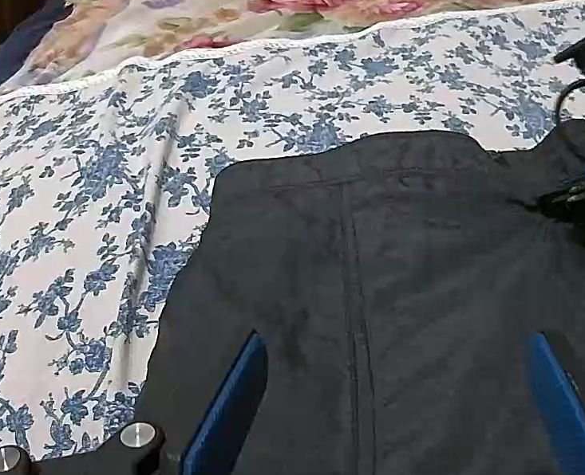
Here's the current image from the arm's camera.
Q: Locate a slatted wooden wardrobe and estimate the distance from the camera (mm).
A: This photo doesn't show any slatted wooden wardrobe.
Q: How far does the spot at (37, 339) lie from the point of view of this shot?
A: From where the picture was taken, the spot at (37, 339) is about 292 millimeters away.
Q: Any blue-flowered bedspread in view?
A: yes
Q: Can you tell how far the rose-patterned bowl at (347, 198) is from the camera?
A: I can't tell, because I don't see any rose-patterned bowl.
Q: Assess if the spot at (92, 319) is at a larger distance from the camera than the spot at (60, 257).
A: no
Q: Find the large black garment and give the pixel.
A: (409, 319)
